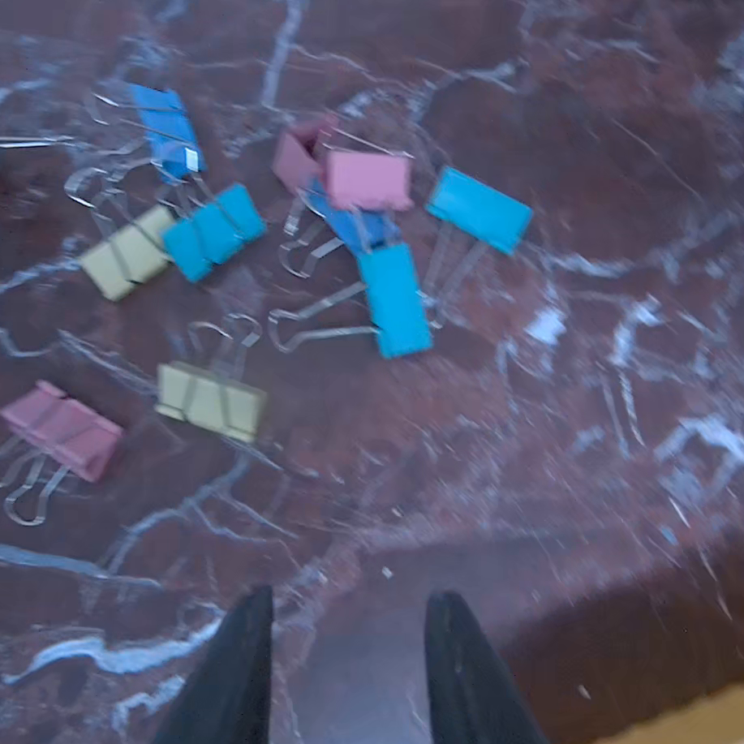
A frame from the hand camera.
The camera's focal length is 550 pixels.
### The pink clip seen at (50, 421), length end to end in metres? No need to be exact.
0.05 m

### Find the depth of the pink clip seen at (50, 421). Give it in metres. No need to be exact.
0.27 m

